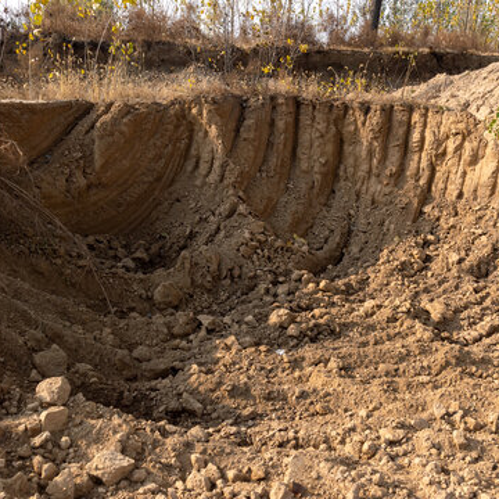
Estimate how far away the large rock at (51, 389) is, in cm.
326.0
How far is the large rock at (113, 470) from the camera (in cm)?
281.6
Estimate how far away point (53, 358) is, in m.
3.863
